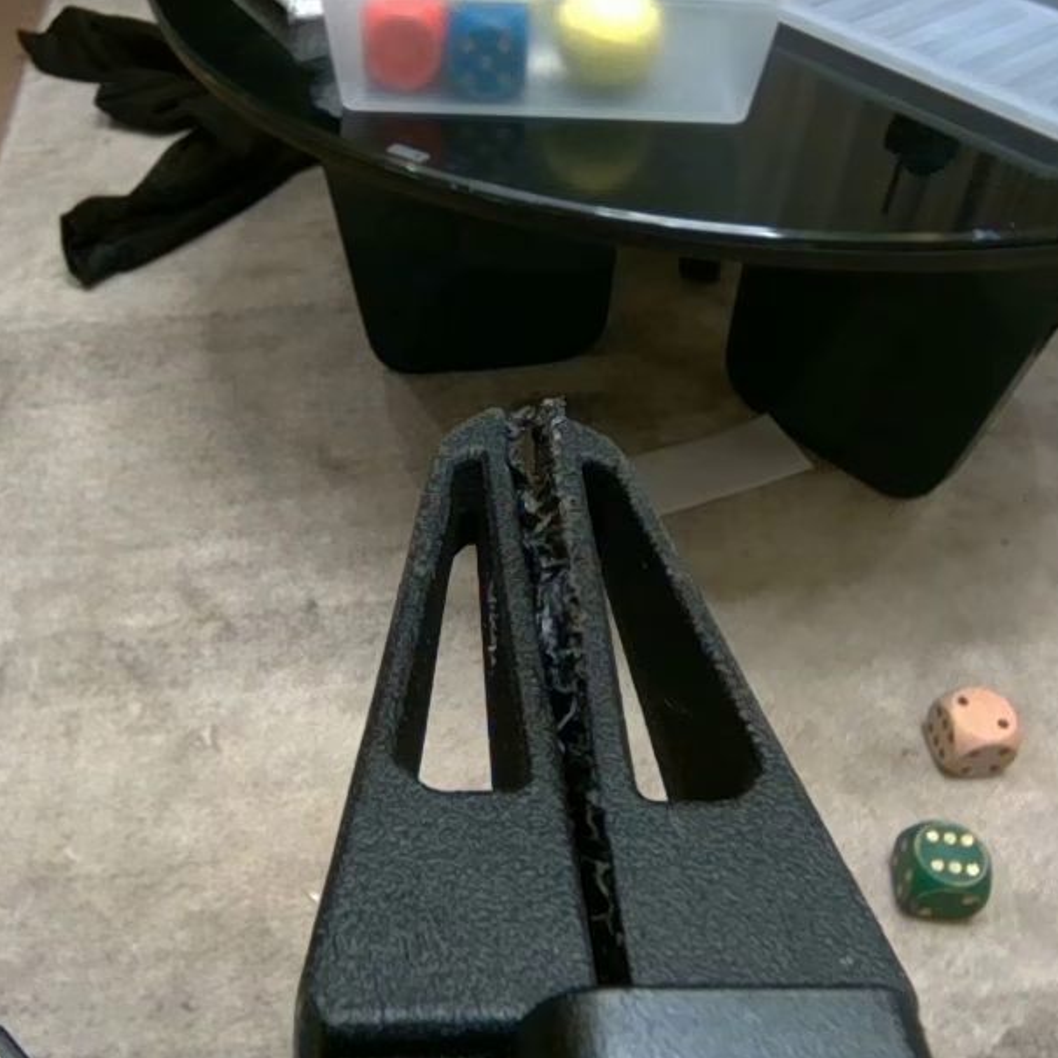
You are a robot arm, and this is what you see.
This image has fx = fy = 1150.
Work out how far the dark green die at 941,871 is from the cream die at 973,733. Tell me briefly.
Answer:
The distance is about 12.1 cm.
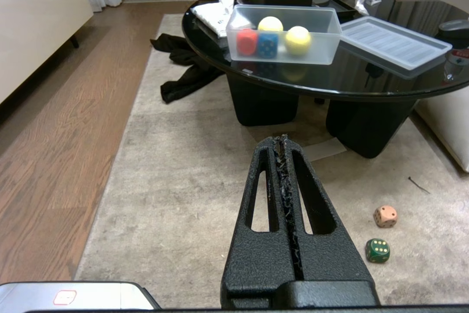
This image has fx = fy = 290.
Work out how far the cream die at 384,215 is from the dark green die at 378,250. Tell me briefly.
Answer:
The distance is about 12.1 cm.
